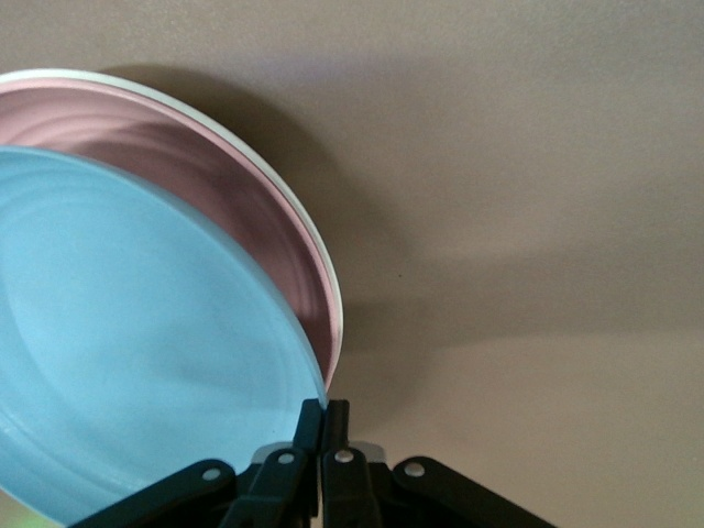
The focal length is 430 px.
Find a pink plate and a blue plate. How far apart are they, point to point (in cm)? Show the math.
Pink plate: at (116, 121), depth ≈ 15.9 cm
Blue plate: at (155, 352), depth ≈ 18.1 cm
Offset in the image plane ≈ 9.2 cm
Depth offset = 18.1 − 15.9 = 2.2 cm
Distance = √(offset in the image plane² + depth offset²) = √(9.2² + 2.2²) = 9.5 cm
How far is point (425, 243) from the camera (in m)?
0.18
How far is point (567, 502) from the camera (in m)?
0.25
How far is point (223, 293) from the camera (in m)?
0.16
